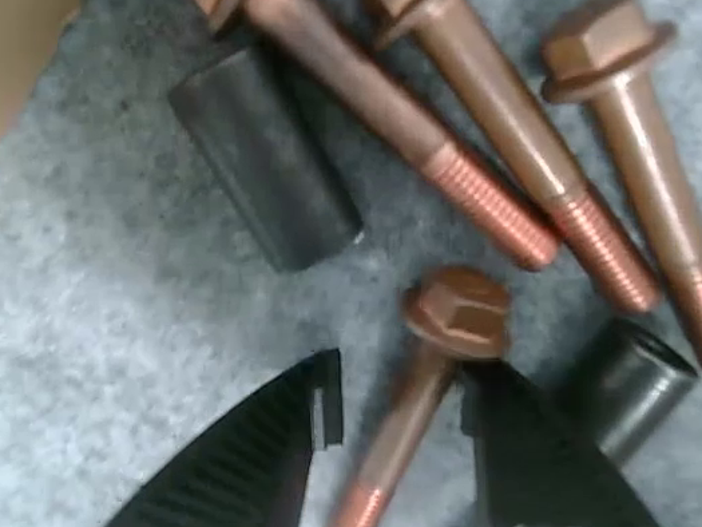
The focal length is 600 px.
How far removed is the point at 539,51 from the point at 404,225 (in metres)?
0.038

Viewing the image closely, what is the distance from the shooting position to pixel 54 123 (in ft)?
0.364

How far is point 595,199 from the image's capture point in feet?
0.334

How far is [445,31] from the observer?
9.0cm

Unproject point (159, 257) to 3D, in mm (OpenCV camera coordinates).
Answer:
(-37, -1, 118)

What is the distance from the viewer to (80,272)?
0.396 ft

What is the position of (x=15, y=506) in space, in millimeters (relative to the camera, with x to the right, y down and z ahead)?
(-77, 56, 142)

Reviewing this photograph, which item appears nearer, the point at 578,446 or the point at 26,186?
the point at 578,446

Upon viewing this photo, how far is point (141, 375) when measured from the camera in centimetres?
12.8

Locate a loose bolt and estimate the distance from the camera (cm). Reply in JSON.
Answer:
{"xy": [407, 430], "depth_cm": 12.1}

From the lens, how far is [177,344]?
12.5cm

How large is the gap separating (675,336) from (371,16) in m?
0.084

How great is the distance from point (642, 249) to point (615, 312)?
0.55 inches

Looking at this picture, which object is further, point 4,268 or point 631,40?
point 4,268

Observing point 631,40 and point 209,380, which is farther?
point 209,380

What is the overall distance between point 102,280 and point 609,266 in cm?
9.6

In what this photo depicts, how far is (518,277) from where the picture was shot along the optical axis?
0.378ft

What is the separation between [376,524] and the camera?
13.3cm
